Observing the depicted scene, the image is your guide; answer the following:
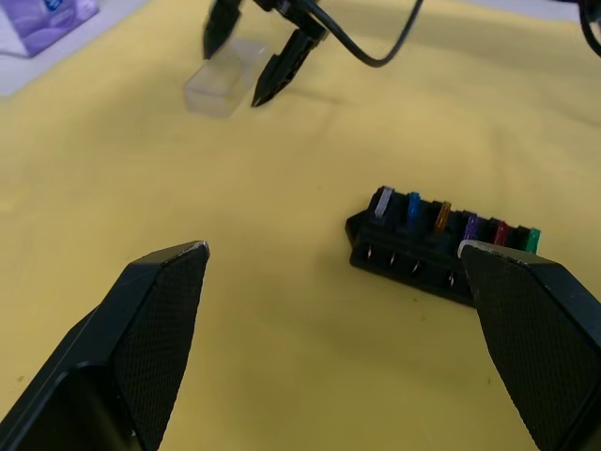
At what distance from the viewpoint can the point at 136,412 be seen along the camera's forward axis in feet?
0.203

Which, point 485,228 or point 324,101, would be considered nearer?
point 485,228

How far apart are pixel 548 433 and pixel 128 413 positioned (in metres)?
0.075

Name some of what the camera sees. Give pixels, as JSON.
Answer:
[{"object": "cover", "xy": [223, 77]}]

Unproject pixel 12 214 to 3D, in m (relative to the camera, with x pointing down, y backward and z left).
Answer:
(-0.007, -0.273, 0.216)

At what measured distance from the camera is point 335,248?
241 mm

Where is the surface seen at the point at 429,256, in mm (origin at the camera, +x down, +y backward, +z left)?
(18, -207, -73)

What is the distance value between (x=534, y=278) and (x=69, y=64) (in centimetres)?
50.4

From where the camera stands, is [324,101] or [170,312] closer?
[170,312]

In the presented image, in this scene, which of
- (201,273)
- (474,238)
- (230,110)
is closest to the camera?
(201,273)

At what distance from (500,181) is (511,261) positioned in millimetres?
225

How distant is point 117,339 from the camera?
2.28 inches

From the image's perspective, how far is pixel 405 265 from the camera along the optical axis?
21.7 cm

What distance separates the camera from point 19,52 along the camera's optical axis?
0.396m

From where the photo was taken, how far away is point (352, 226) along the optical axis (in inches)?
9.39

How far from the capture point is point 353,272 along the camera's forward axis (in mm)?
230

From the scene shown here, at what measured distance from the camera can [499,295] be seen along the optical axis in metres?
0.083

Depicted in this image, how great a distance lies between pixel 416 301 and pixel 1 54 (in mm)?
513
